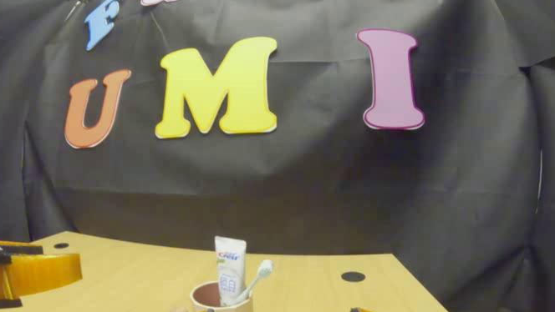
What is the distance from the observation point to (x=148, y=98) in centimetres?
75.4

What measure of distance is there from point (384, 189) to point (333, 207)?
5.35 inches

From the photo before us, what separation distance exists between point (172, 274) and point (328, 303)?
339 millimetres

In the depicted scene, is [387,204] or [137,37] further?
[137,37]

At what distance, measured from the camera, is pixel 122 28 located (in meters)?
0.836

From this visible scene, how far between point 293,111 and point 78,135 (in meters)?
0.793

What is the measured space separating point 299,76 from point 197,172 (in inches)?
15.41

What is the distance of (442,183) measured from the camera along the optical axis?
573 millimetres

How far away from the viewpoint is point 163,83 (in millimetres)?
752

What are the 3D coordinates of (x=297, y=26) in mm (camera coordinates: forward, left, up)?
(697, -55, 434)

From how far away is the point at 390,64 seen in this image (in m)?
0.604

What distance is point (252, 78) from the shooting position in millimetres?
699

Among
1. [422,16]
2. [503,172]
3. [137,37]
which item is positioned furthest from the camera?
[137,37]

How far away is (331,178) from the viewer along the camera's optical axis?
2.085ft

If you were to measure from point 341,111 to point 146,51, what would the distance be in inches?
27.21

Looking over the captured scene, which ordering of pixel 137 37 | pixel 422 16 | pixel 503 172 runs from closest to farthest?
1. pixel 503 172
2. pixel 422 16
3. pixel 137 37

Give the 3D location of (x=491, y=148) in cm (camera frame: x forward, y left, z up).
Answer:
(54.2, -55.8, 4.8)

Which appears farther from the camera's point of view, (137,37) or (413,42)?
(137,37)

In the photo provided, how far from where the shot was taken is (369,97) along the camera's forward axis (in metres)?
0.617

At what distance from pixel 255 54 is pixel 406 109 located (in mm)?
434

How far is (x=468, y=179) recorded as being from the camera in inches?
21.84

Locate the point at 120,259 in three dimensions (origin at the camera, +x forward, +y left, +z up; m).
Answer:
(0.566, 0.418, -0.288)
